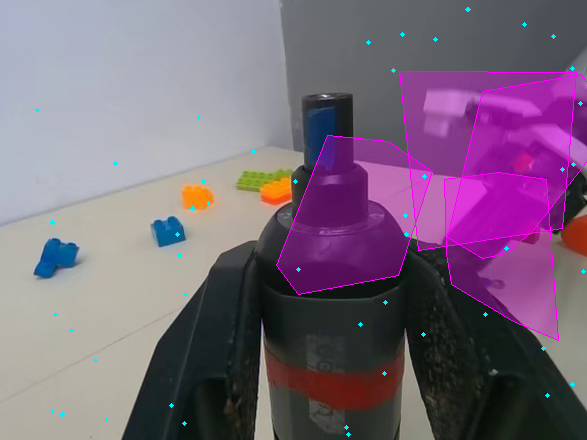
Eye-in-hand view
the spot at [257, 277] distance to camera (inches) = 3.3
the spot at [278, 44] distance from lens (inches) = 35.6
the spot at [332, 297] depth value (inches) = 3.0
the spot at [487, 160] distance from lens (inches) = 10.2
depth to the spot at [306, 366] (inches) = 3.3
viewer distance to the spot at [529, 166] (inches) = 9.5
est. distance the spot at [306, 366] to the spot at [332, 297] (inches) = 0.7
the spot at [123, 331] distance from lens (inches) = 13.3
